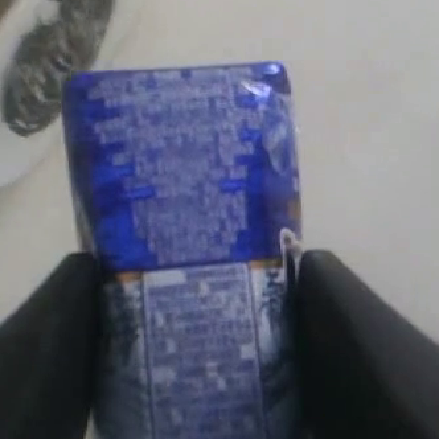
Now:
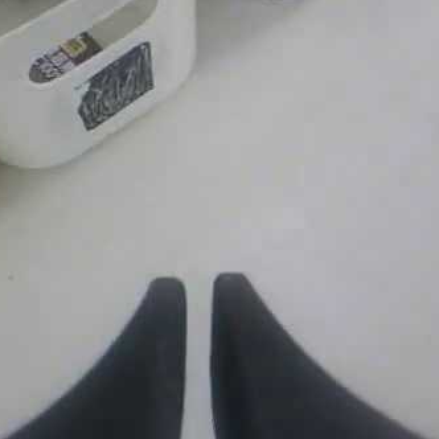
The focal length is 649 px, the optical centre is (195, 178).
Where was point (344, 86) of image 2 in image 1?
hidden
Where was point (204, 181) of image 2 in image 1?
out of view
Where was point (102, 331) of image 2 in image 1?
out of view
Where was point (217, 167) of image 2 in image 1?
out of view
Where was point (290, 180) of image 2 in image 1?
out of view
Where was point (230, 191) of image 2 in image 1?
out of view
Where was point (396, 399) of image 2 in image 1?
out of view
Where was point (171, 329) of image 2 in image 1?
on the gripper
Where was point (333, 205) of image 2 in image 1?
out of view
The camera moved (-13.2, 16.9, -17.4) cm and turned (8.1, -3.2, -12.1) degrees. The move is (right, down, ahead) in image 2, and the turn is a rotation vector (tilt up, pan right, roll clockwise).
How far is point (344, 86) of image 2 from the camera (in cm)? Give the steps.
In image 1: hidden, so can't triangulate
Estimated depth ≈ 42.7 cm
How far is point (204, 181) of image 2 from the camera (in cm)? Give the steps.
In image 1: out of view, so can't triangulate
Estimated depth ≈ 40.4 cm
